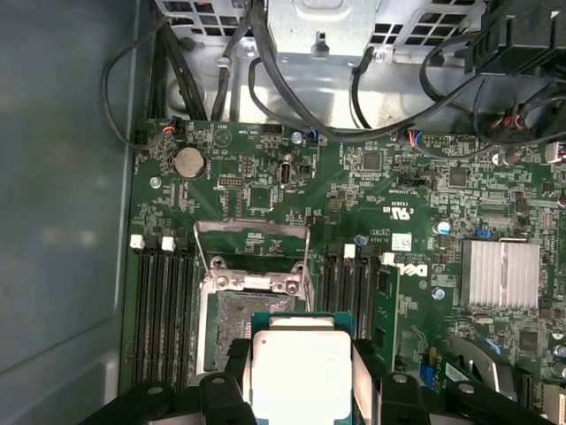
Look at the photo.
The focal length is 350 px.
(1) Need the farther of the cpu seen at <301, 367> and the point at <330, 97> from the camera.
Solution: The point at <330, 97>, it's more distant.
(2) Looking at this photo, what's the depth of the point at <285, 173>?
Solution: Roughly 22.5 cm from the viewpoint.
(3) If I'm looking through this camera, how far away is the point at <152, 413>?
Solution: About 9.3 cm.
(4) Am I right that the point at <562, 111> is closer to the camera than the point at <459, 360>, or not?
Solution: no
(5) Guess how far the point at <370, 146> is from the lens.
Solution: Roughly 23.6 cm.
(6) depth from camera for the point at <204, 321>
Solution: Depth: 23.3 cm.
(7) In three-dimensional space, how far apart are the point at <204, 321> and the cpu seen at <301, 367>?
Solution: Around 10.2 cm.
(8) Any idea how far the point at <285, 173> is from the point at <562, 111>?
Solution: Best guess: 18.6 cm.
